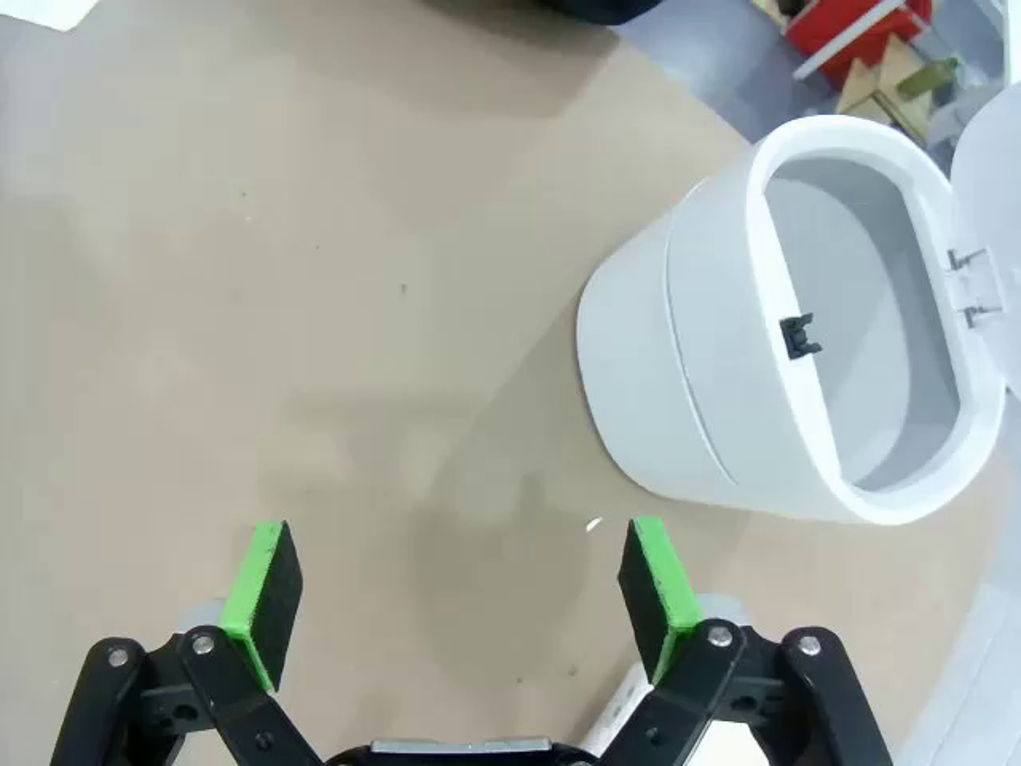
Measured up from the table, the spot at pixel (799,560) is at 0 mm.
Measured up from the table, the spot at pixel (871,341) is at 71 mm.
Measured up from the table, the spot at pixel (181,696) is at 151 mm.
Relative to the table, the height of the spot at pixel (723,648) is 165 mm.
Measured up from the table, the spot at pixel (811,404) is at 130 mm.
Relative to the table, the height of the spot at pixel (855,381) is 58 mm.
